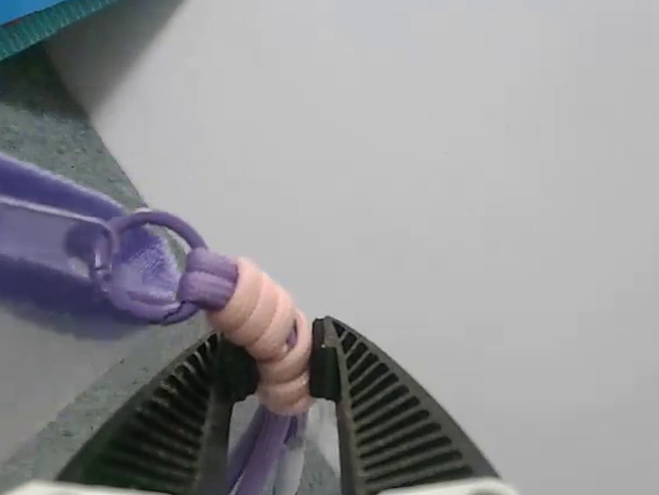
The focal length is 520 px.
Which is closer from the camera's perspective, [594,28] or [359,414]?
[359,414]

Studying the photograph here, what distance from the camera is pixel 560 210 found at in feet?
1.229

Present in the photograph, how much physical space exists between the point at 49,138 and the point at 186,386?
16.93 inches

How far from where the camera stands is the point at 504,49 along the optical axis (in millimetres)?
371

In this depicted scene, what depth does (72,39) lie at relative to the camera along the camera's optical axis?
0.515 m

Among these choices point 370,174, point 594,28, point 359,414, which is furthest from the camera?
point 370,174

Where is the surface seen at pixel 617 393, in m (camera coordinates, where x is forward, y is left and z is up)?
(0.376, -0.204, -0.103)

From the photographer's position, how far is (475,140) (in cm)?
38.8

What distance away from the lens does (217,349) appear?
0.369 feet

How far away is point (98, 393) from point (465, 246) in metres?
0.274

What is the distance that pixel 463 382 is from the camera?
1.388ft

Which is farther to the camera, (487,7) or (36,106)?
(36,106)

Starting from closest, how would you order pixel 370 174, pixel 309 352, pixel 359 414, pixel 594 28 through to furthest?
pixel 359 414, pixel 309 352, pixel 594 28, pixel 370 174

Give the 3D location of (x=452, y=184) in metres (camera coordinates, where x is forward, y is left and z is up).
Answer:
(0.400, -0.094, 0.048)

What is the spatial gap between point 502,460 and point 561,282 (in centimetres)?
15.3

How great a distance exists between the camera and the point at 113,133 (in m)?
0.505

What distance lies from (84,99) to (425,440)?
1.724 ft

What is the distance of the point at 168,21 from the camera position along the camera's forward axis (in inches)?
18.25

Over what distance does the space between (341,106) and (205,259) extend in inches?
13.18

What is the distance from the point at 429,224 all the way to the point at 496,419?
163 millimetres

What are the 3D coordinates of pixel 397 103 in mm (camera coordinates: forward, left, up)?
(405, -53, 112)

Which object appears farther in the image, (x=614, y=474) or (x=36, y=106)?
(x=36, y=106)

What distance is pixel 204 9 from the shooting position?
44.6cm
